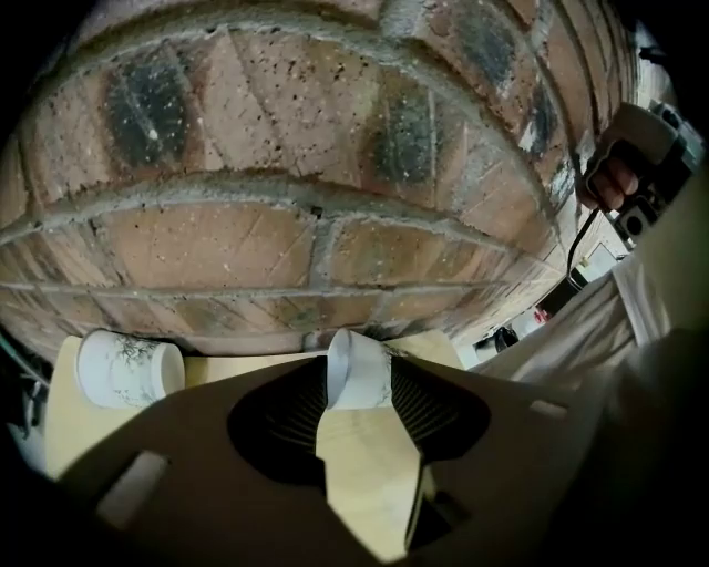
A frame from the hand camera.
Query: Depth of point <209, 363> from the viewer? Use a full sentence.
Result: Point <209, 363> has a depth from the camera of 116 mm.
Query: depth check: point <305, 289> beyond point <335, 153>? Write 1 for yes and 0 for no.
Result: 1
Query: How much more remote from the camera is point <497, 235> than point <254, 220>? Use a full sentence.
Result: With point <254, 220> set to zero depth, point <497, 235> sits at 70 mm.
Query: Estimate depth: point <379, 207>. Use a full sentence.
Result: From the lens, point <379, 207> is about 90 mm away.
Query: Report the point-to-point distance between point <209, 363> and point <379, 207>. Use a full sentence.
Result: The distance of point <209, 363> from point <379, 207> is about 193 mm.
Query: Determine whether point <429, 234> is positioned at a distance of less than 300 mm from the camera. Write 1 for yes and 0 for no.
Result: 1
